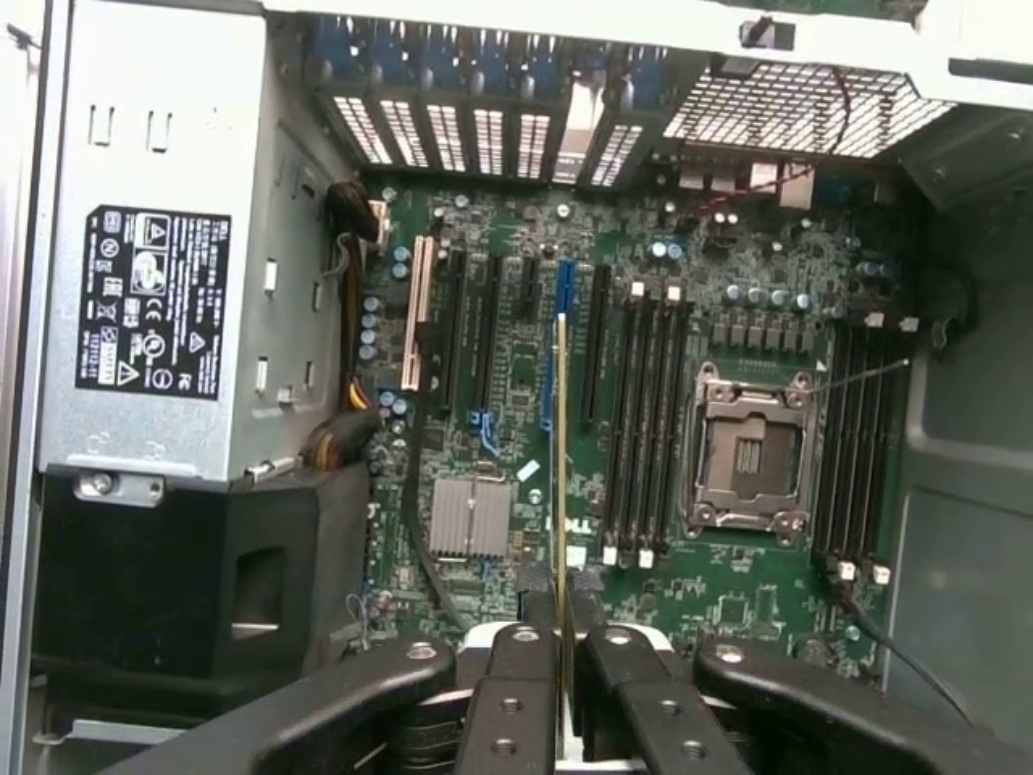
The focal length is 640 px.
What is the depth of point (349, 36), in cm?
24.2
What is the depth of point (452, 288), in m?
0.362
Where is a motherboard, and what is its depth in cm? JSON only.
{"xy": [740, 326], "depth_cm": 36.6}
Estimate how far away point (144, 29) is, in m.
0.217
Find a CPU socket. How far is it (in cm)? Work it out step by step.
Position in the image: (751, 431)
Opposite edges: (745, 528), (754, 384)
Apparent span = sqrt((754 - 745)^2 + (528 - 384)^2) = 144 px
Physical span ≈ 8.4 cm
Distance = focal length * physical span / apparent span = 640 * 8.4 / 144 = 37.3 cm
